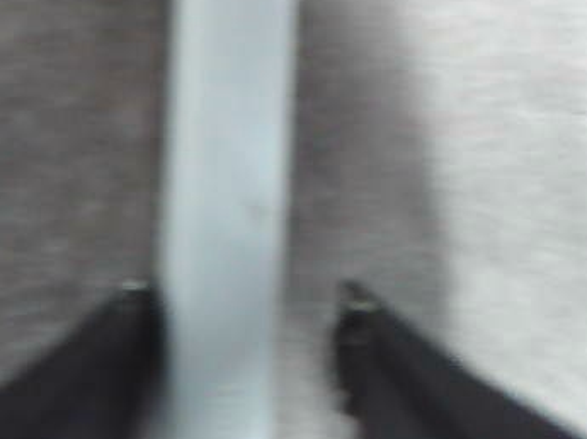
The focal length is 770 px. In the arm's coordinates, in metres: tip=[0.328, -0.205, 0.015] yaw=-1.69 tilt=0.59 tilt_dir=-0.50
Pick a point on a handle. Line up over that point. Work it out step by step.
Handle: at (232, 169)
Spot straight below the gripper: (243, 308)
Offset right in the image ≈ -0.006 m
Offset up in the image ≈ 0.020 m
Image right, in the arm's axes = (cos(yaw), sin(yaw)) = (cos(-1.69), sin(-1.69)) = (-0.119, -0.993)
Image up, in the arm's axes = (-sin(yaw), cos(yaw)) = (0.993, -0.119)
Move = offset right × image right + offset up × image up = -0.006 × (-0.119, -0.993) + 0.020 × (0.993, -0.119) = (0.021, 0.004) m
Goal = tip + move = (0.328, -0.205) + (0.021, 0.004) = (0.349, -0.201) m
Distance to move = √(0.021² + 0.004²) = 0.021 m
Lined up before the move (within 0.02 m)? 0.021 ≥ 0.02, so no
